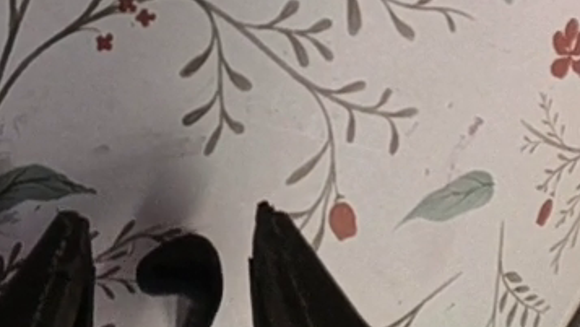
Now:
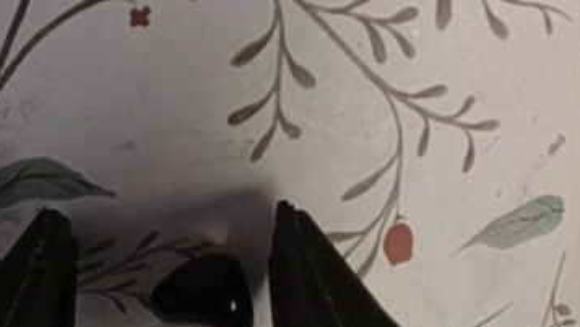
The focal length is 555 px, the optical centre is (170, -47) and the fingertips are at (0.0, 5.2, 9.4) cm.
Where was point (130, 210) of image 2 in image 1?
[109, 204]
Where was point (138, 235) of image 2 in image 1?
[118, 225]
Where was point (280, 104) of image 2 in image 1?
[224, 106]
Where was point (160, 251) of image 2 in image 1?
[137, 238]
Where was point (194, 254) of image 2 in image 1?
[164, 239]
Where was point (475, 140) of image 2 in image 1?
[397, 126]
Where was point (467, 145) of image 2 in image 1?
[390, 131]
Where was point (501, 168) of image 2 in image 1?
[425, 149]
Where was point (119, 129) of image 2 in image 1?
[94, 135]
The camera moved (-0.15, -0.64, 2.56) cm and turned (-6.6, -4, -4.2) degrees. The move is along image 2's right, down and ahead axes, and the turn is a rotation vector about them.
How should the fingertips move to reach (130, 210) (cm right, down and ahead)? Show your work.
Same point in image 1: (109, 204)
Lens distortion: large, but it mostly cancels out here
Without the rotation = (109, 204) rotated by (6.6, 4, 4.2) degrees = (135, 126)
Parallax in y = 126 - 210 = -84 px
Pixels from centre = 126 - (-47) = 173 px
Depth = (focal length * move down - pixels from centre * move ahead) / parallax = (555 * (-0.64) - 173 * 2.56) / (-84) = (-355.2 - 442.88) / (-84) = -798.08 / (-84) = 9.5 cm
Right of the camera ≈ -0.7 cm
Down from the camera ≈ 4.7 cm
Offset = (right, down, depth) - fingertips = (-0.7, 4.7, 9.5) - (0.0, 5.2, 9.4) = (-0.7, -0.5, 0.1) cm
Between the fingers? yes
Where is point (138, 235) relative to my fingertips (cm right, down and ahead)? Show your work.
Same point in image 1: (118, 225)
Lens distortion: large, but it mostly cancels out here
Without the rotation = (118, 225) rotated by (6.6, 4, 4.2) degrees = (142, 146)
Parallax in y = 146 - 235 = -89 px
Pixels from centre = 146 - (-47) = 193 px
Depth = (focal length * move down - pixels from centre * move ahead) / parallax = (555 * (-0.64) - 193 * 2.56) / (-89) = (-355.2 - 494.08) / (-89) = -849.28 / (-89) = 9.5 cm
Right of the camera ≈ -0.6 cm
Down from the camera ≈ 5.3 cm
Offset = (right, down, depth) - fingertips = (-0.6, 5.3, 9.5) - (0.0, 5.2, 9.4) = (-0.6, 0.1, 0.1) cm
Between the fingers? yes
